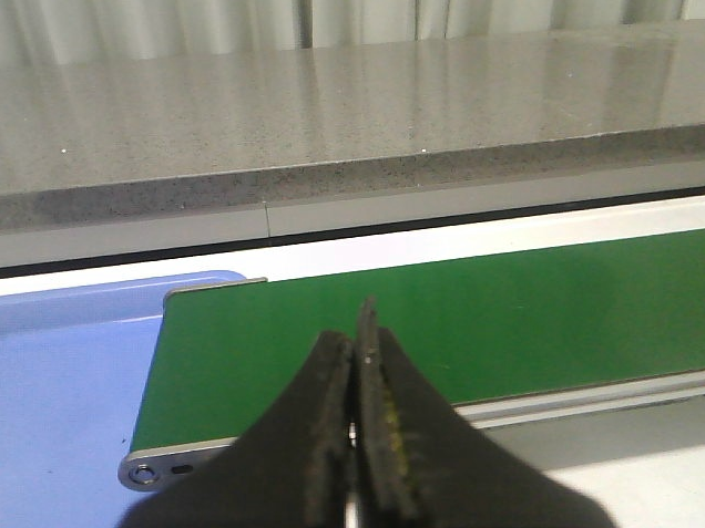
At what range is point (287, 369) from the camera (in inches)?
13.66

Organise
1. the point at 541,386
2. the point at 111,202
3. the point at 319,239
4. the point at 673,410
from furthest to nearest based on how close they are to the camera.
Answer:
the point at 319,239 > the point at 111,202 > the point at 673,410 > the point at 541,386

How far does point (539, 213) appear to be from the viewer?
2.098 ft

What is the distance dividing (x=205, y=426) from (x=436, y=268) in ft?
0.698

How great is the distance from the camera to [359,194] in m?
0.585

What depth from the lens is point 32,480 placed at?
1.182 feet

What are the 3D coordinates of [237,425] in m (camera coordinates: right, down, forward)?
(-0.064, 0.090, 0.311)

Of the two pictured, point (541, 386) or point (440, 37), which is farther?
point (440, 37)

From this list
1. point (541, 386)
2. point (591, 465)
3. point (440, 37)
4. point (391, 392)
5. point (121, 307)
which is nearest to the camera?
point (391, 392)

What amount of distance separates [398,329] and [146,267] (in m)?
0.318

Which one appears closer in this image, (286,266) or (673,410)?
(673,410)

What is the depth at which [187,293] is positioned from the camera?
41.4cm

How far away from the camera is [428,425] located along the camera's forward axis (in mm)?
75

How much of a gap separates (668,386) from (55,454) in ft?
1.292

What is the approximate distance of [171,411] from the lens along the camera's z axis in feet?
1.053

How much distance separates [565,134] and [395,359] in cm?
57.3

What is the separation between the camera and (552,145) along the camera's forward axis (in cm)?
58.8

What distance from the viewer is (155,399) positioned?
0.328 metres

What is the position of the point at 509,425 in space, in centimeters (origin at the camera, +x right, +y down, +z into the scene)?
(9.3, 9.6, 33.1)

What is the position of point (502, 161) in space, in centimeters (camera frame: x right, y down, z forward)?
(16.3, -11.2, 58.9)

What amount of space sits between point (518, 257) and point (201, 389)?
0.263 metres
